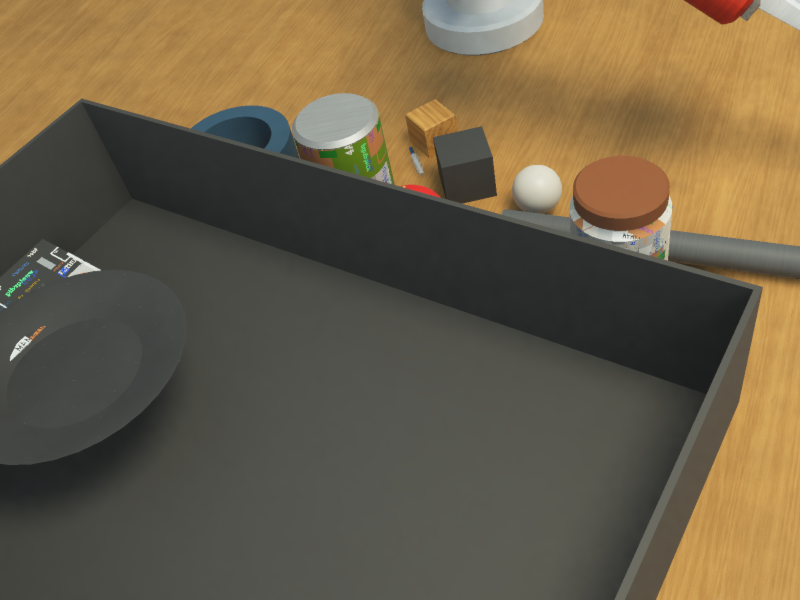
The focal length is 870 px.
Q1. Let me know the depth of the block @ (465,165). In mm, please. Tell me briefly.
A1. The estimated depth of the block @ (465,165) from the camera is 759 mm.

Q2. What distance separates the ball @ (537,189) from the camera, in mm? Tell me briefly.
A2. The ball @ (537,189) has a depth from the camera of 733 mm.

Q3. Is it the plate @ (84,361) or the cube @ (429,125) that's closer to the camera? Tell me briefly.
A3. For the plate @ (84,361) versus the cube @ (429,125), closer to the camera is the plate.

